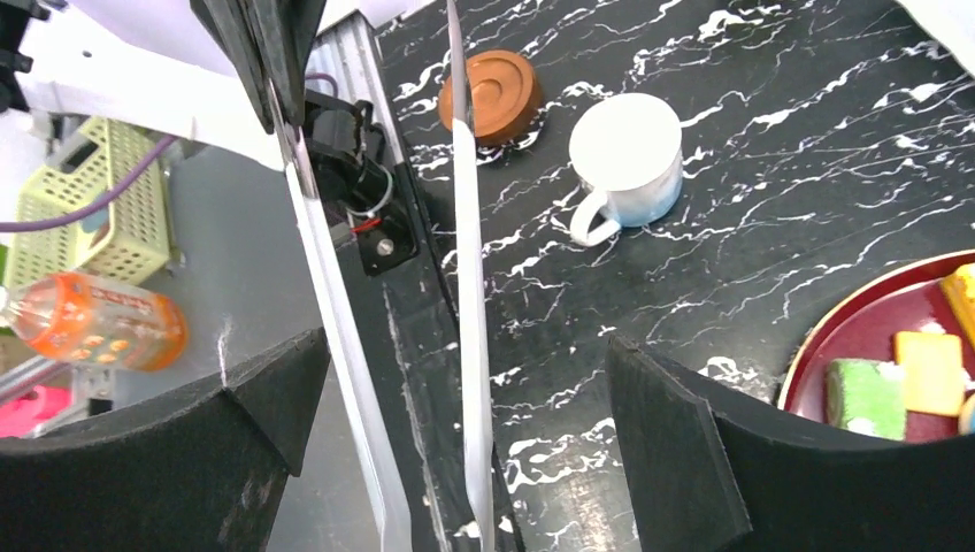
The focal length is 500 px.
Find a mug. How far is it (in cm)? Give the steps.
Pixel: (624, 140)
Edge pixels: (626, 93), (626, 225)
Apparent span = 225 - 93 = 132 px
Physical span ≈ 11.1 cm
Depth = focal length · physical span / apparent span = 500 · 11.1 / 132 = 42.0 cm
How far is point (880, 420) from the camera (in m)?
0.314
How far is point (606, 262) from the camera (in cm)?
46.7
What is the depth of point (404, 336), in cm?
52.6
